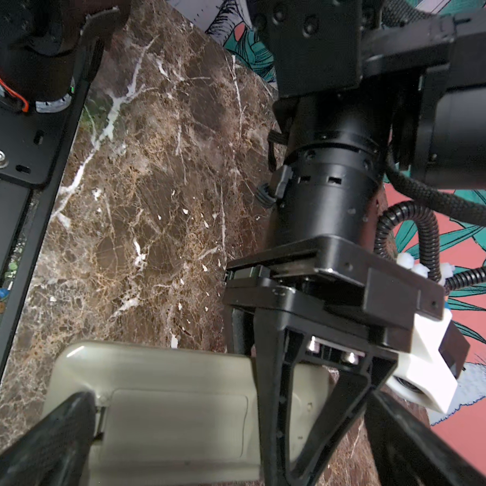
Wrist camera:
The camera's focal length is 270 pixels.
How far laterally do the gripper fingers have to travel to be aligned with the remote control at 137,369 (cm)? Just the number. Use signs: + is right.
-3.3
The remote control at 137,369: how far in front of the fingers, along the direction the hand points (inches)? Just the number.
0.5
